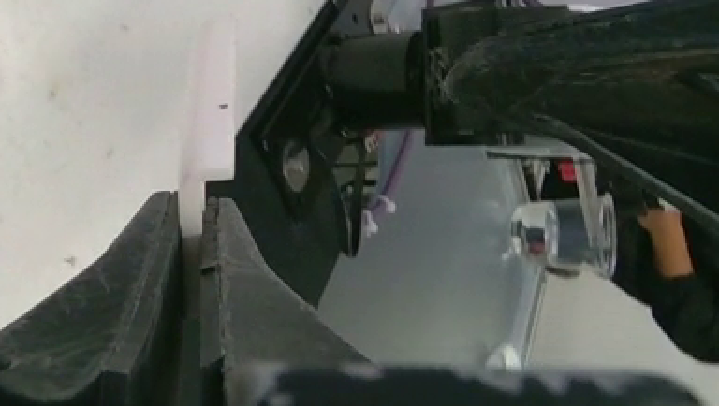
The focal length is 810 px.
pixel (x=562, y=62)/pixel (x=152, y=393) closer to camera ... pixel (x=152, y=393)
